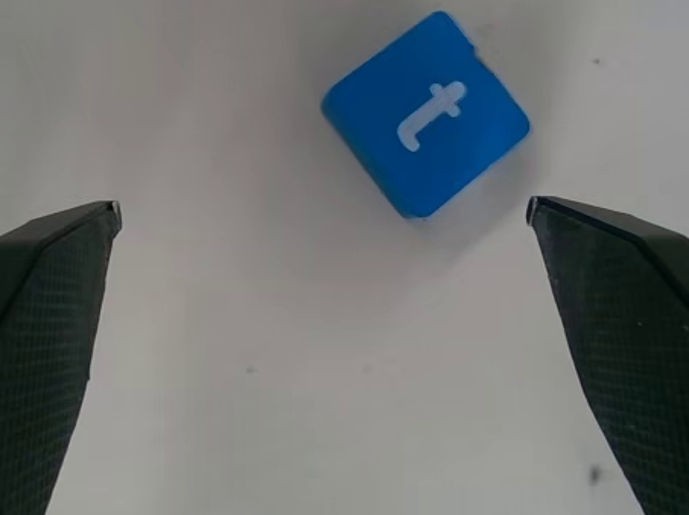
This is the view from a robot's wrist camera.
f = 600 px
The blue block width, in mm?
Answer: 31 mm
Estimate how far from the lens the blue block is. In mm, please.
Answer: 117 mm
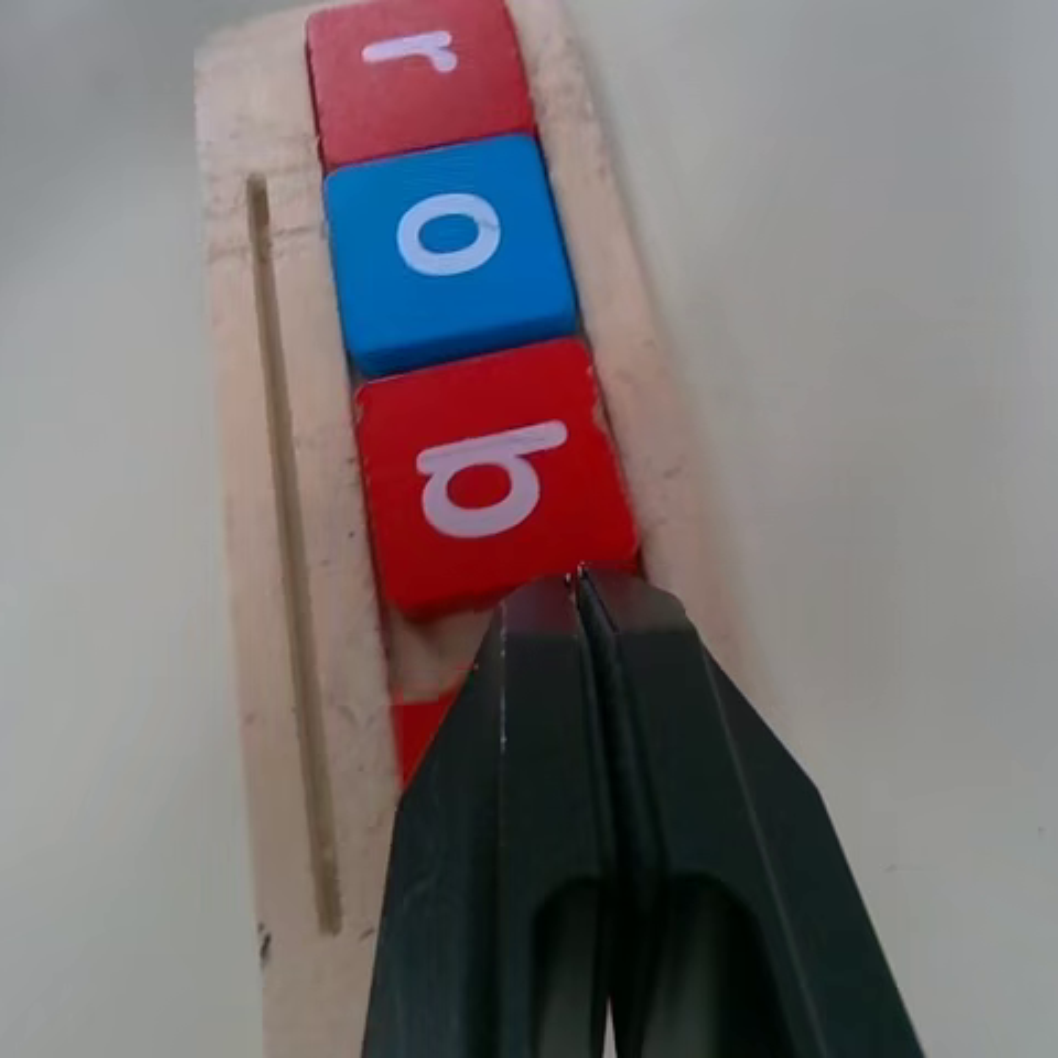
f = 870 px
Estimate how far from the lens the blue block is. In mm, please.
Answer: 122 mm
